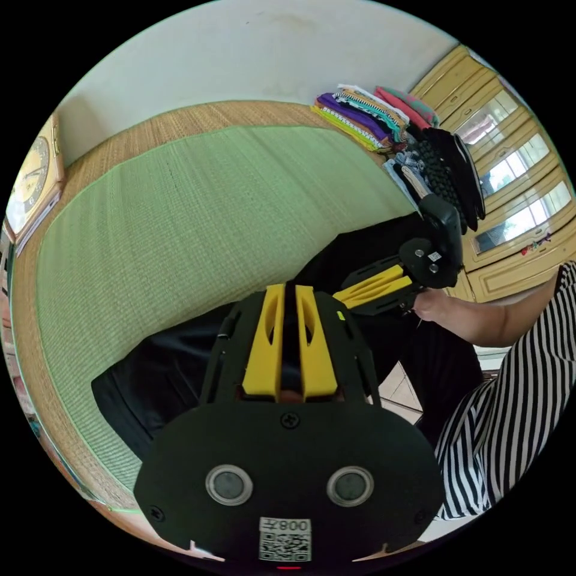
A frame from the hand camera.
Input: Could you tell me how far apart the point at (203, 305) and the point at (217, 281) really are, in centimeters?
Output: approximately 4.4 centimeters
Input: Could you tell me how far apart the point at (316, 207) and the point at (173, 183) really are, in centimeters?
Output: approximately 33.0 centimeters
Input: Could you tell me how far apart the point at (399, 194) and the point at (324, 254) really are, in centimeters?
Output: approximately 54.7 centimeters
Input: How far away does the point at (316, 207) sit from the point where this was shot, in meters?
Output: approximately 0.357 meters
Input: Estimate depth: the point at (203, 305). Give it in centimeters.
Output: approximately 23.4 centimeters
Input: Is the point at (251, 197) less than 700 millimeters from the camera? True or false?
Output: true
